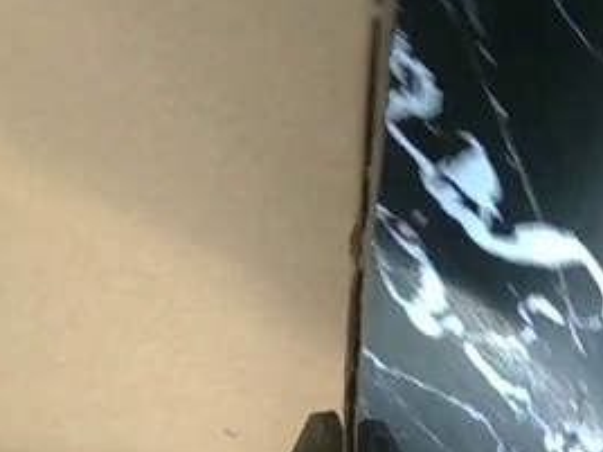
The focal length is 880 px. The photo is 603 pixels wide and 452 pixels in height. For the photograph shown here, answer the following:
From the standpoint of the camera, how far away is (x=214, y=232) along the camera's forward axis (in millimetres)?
172

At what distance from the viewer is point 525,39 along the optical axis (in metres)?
0.226

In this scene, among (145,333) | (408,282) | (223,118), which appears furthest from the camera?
(408,282)

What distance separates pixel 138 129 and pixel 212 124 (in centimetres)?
1.4

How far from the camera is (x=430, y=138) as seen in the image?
0.253m

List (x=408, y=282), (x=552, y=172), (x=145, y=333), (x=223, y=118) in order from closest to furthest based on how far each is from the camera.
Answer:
(x=223, y=118) → (x=145, y=333) → (x=552, y=172) → (x=408, y=282)

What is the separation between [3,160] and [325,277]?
64 mm

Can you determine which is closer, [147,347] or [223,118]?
[223,118]

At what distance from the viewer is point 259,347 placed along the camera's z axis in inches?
7.28

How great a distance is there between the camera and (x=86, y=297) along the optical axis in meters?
0.186

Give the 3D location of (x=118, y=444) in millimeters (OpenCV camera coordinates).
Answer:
(-44, 53, 212)

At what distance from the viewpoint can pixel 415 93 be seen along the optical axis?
25.0 centimetres

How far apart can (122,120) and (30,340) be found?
6.2 cm

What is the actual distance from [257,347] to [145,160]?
0.151 ft

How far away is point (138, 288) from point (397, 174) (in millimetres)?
106

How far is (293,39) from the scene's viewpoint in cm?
14.6

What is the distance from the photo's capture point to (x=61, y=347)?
0.195m

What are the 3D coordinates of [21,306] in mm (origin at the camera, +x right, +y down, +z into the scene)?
(-59, 18, 191)

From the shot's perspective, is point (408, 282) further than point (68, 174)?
Yes

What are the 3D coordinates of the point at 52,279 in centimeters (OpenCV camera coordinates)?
(-5.1, 1.1, 18.5)

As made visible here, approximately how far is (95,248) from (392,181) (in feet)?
0.365

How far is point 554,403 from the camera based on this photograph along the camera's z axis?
26.6 centimetres

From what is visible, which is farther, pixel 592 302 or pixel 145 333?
pixel 592 302
